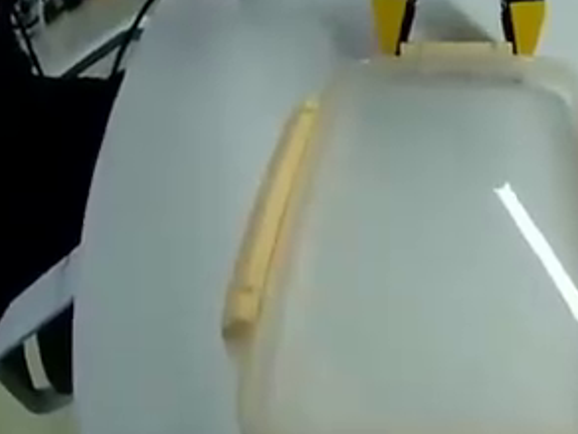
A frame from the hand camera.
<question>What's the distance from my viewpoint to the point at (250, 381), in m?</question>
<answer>0.146</answer>
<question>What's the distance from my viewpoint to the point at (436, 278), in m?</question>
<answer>0.148</answer>
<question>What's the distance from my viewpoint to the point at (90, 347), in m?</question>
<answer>0.181</answer>
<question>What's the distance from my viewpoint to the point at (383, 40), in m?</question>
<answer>0.224</answer>
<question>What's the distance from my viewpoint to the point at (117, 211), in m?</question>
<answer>0.232</answer>
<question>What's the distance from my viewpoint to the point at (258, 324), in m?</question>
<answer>0.159</answer>
